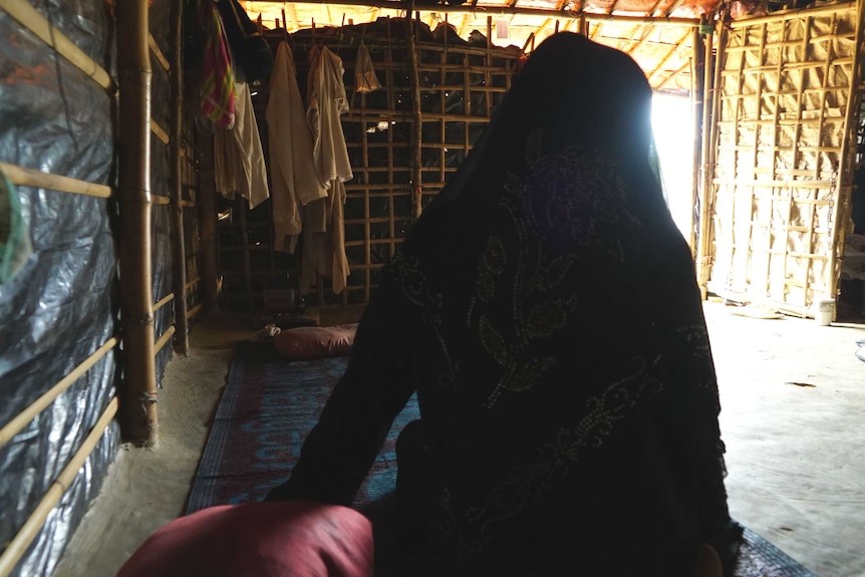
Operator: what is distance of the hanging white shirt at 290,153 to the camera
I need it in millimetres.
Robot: 4428 millimetres
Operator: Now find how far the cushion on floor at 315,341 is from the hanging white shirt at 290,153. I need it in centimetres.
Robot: 125.6 centimetres
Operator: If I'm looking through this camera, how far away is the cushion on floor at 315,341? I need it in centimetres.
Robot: 376.9 centimetres
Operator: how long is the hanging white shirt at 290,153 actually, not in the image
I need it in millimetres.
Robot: 1205 millimetres
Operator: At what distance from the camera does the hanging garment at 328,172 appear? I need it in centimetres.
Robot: 441.0 centimetres
